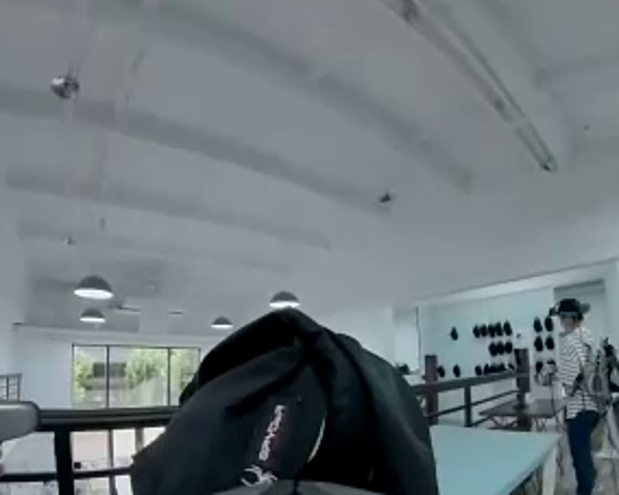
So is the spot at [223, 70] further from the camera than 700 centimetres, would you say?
no

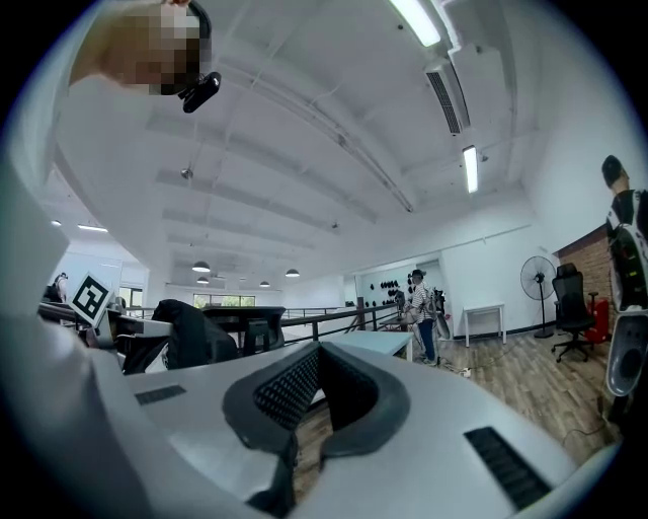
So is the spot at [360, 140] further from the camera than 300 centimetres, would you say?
no

